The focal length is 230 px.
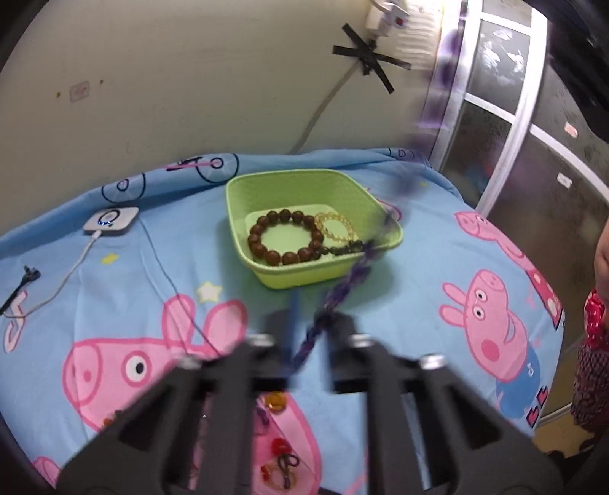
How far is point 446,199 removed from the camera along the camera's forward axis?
0.436 meters

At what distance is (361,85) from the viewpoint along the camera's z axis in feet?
1.279

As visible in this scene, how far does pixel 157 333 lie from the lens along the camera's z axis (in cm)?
16.8

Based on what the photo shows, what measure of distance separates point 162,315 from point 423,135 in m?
0.702

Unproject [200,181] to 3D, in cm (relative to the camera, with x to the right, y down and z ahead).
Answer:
(-16.0, -9.0, 32.0)

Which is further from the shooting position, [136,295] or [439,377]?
[136,295]

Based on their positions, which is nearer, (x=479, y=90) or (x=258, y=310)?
(x=258, y=310)

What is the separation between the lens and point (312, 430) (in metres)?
0.132

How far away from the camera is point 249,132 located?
1.154 ft

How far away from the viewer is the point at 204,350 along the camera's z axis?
0.168 meters

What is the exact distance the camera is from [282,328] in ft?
0.287

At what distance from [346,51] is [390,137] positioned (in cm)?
26.0

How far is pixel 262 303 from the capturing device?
0.697 ft

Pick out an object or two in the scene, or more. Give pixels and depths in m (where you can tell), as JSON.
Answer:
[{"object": "cartoon pig bedsheet", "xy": [438, 267], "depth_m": 0.279}, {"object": "yellow bead bracelet", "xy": [335, 227]}, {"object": "brown bead bracelet", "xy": [286, 238]}, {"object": "white charger puck", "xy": [111, 222], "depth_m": 0.246}, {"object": "green tray", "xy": [305, 183], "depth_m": 0.325}, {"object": "purple beaded strand", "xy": [343, 289]}]

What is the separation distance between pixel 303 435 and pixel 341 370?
0.380 feet

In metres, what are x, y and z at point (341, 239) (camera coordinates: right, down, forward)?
(0.043, -0.002, 0.287)

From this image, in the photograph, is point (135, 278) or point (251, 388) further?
point (135, 278)

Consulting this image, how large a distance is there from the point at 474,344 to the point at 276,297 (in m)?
0.224
